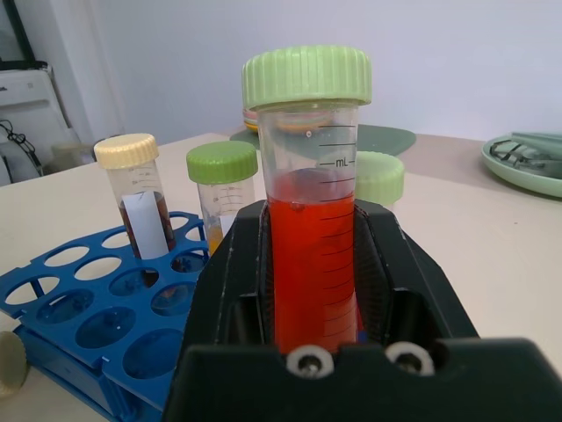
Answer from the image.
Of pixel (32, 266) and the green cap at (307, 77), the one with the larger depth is pixel (32, 266).
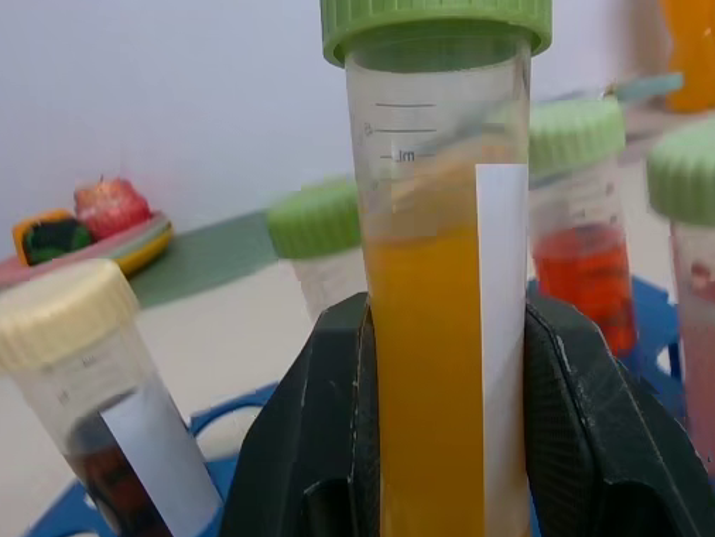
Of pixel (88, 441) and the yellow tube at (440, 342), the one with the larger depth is pixel (88, 441).
